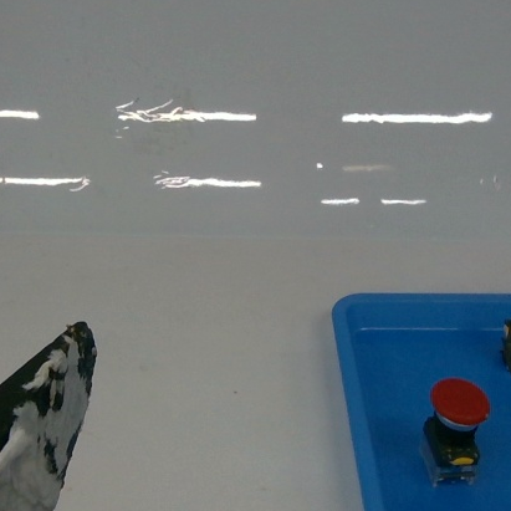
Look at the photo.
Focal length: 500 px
(1) Suppose a robot drags the red button near [459, 399] a little to the right. Relative to the image, is that away from the centre or toward the centre?
Solution: Away from the centre.
(2) With pixel columns counted from the left edge, is the red button near [459, 399]'s column minus the centre column negative or positive?
Solution: Positive.
(3) Suppose two grippers wait at opposite side edges of the image. Which one, left or right, has the shorter reach to the shallow blue tray near [402, 342]?
Solution: Right.
